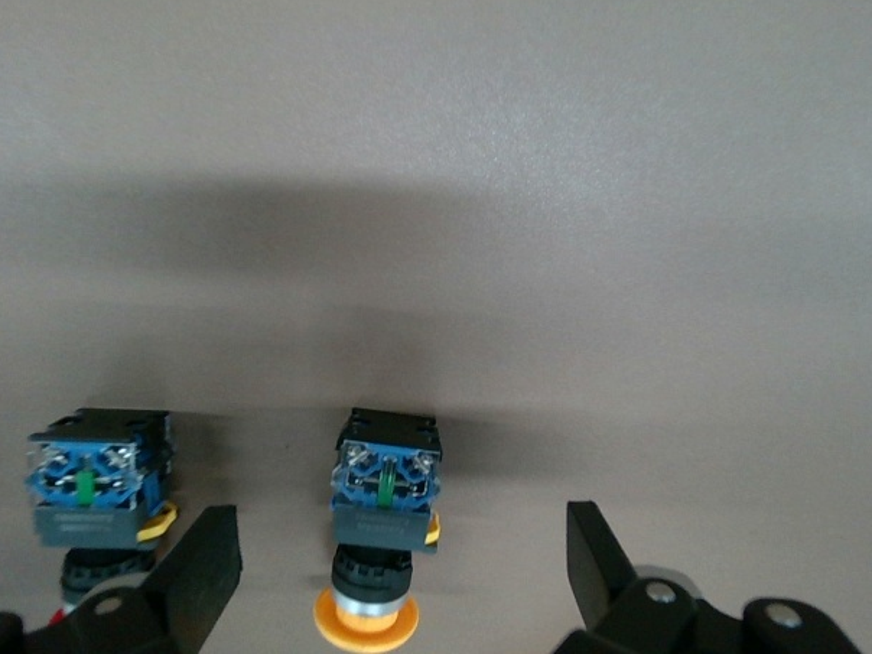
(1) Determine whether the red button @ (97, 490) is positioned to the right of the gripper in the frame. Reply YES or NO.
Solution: NO.
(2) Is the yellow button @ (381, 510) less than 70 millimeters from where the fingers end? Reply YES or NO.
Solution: YES.
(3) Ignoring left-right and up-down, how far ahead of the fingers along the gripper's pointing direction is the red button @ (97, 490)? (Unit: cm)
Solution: 2 centimeters.
